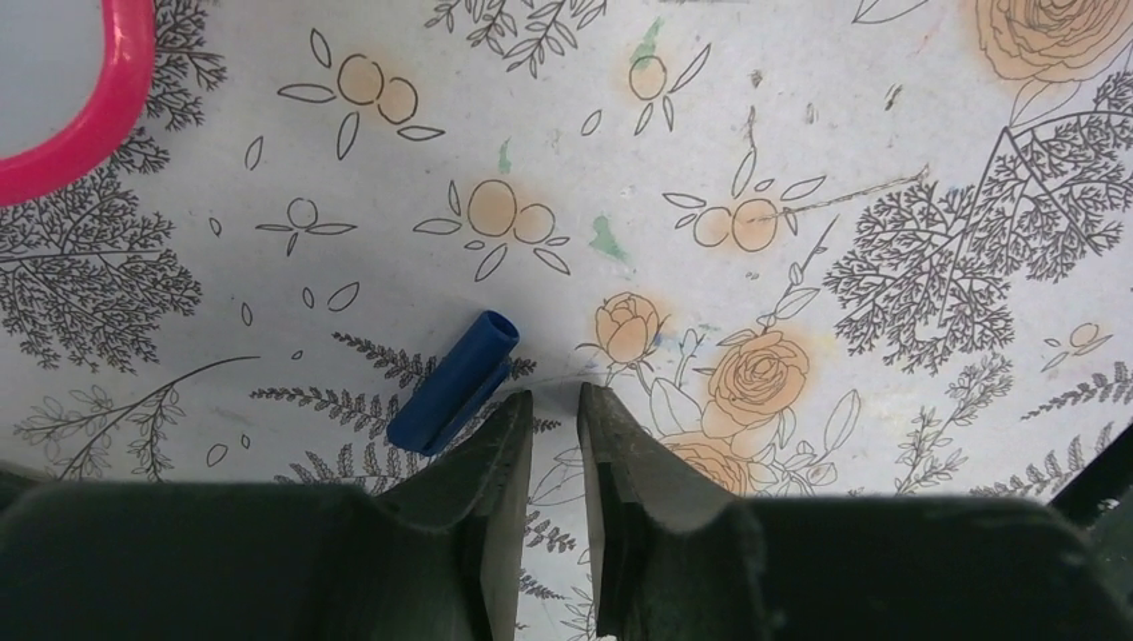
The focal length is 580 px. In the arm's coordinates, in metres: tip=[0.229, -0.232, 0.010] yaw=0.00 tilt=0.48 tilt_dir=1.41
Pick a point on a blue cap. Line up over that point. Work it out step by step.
Blue cap: at (473, 367)
Spot straight below the gripper: (560, 396)
Error right in the picture ≈ -0.021 m
Error up in the picture ≈ 0.013 m
Picture right, in the arm's axes = (cos(yaw), sin(yaw)) = (cos(0.00), sin(0.00)) = (1.000, 0.000)
Picture up, in the arm's axes = (-sin(yaw), cos(yaw)) = (0.000, 1.000)
Move = error right * picture right + error up * picture up = -0.021 * (1.000, 0.000) + 0.013 * (0.000, 1.000) = (-0.021, 0.013) m
Goal = tip + move = (0.229, -0.232) + (-0.021, 0.013) = (0.208, -0.219) m
Distance to move = sqrt((-0.021)^2 + 0.013^2) = 0.025 m
Lined up before moving (within 0.02 m)? 0.025 >= 0.02, so no
